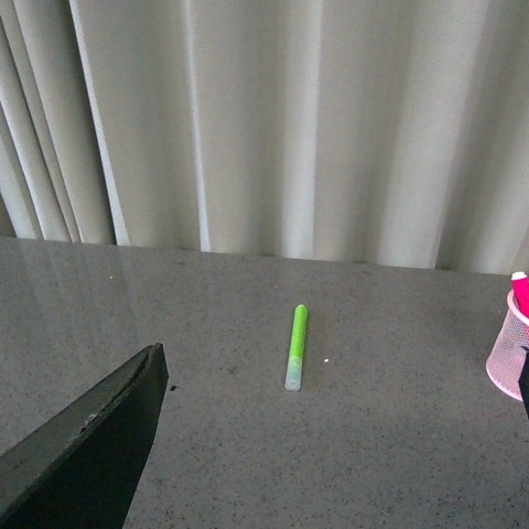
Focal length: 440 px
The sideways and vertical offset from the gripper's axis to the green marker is 0.014 m to the left and 0.258 m down.
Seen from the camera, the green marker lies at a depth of 0.462 m.
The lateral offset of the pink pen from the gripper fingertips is 0.212 m to the right.
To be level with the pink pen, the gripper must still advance 0.292 m.
